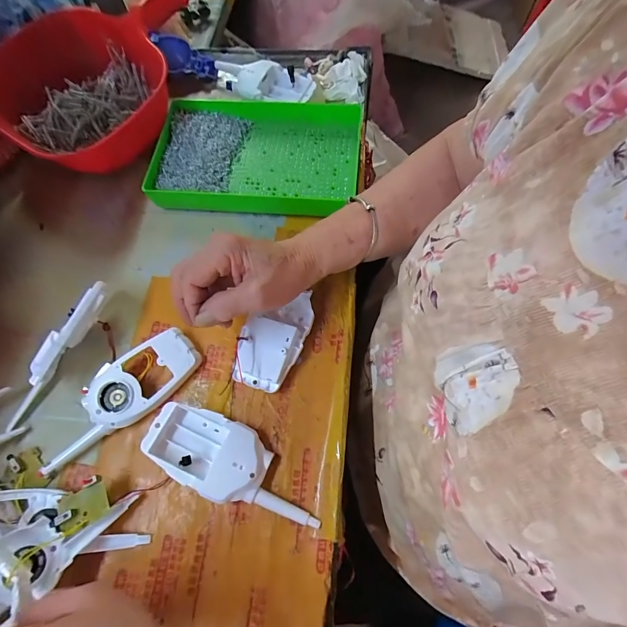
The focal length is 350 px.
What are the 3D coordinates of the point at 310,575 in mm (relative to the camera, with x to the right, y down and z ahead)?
(-2, 212, 285)

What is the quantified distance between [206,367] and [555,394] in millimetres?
294

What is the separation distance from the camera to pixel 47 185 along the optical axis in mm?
434

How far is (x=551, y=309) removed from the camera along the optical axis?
0.607ft

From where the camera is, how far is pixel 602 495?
14.8cm

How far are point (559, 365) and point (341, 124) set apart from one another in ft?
1.276

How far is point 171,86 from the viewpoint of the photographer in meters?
0.490

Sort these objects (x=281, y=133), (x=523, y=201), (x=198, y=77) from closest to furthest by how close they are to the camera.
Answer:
(x=523, y=201), (x=281, y=133), (x=198, y=77)

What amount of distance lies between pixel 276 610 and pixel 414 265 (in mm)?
292

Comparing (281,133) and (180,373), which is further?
(281,133)

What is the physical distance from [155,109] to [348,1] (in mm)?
684

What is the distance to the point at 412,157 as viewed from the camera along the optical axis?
36.9 cm

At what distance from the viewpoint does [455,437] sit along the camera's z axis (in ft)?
0.713

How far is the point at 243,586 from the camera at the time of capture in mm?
289

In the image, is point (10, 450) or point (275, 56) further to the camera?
point (275, 56)

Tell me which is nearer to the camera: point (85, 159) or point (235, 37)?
point (85, 159)

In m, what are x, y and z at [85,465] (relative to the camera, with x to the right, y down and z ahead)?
(-0.215, 0.143, 0.332)

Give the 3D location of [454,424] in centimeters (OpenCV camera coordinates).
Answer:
(8.8, 6.9, 22.0)

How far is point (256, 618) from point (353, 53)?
637 mm

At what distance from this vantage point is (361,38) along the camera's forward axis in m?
0.842

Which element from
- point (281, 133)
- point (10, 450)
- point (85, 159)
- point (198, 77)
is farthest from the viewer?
point (198, 77)

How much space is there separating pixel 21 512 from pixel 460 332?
1.278 ft

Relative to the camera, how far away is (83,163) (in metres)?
0.401
